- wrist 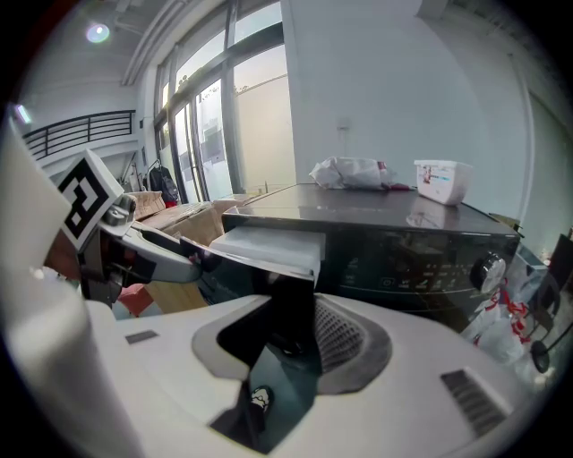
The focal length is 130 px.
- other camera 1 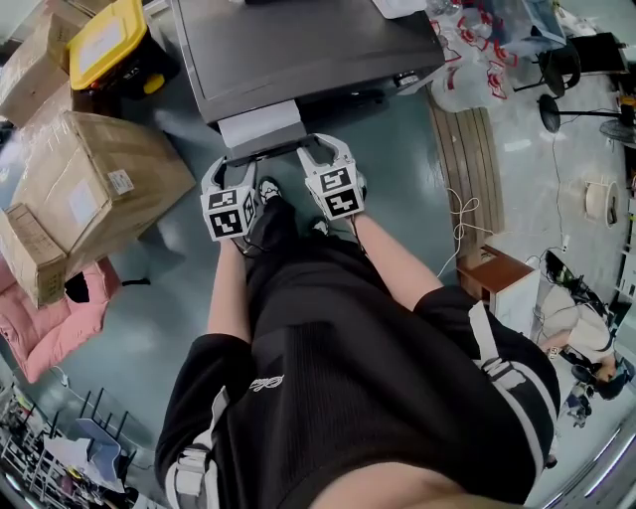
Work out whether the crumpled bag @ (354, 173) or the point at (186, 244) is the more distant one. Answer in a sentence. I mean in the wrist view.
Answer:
My answer is the crumpled bag @ (354, 173).
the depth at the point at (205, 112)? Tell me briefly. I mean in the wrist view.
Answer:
1386 mm.
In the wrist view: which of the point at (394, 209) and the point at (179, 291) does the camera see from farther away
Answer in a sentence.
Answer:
I think the point at (179, 291).
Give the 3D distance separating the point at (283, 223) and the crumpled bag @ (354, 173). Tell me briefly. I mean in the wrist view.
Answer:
Somewhere around 307 mm.
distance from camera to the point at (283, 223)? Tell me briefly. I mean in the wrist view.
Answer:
About 187 mm.
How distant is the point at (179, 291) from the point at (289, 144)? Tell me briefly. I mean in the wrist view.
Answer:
About 1424 mm.
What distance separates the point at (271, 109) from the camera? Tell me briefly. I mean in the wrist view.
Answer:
Somewhere near 1145 mm.
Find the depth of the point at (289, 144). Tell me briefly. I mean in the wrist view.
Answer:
Around 1226 mm.
